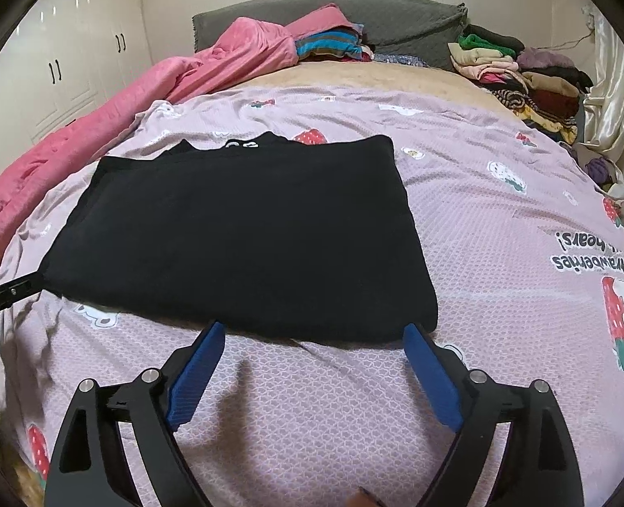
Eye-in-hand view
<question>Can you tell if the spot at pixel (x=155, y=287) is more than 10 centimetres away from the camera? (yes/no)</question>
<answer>yes</answer>
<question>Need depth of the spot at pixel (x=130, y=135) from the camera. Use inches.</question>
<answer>The spot at pixel (x=130, y=135) is at a depth of 20.6 inches.</answer>
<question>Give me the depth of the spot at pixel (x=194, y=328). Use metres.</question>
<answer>Measured from the camera, the spot at pixel (x=194, y=328) is 0.145 metres away.</answer>
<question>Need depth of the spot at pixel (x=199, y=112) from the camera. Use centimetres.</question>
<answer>The distance from the camera to the spot at pixel (x=199, y=112) is 44.7 centimetres.</answer>
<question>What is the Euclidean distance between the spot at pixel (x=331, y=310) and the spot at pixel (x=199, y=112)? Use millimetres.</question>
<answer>As the crow flies, the spot at pixel (x=331, y=310) to the spot at pixel (x=199, y=112) is 525 millimetres.</answer>
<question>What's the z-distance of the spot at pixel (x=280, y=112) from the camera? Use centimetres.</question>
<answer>The estimated depth of the spot at pixel (x=280, y=112) from the camera is 41.5 centimetres.</answer>
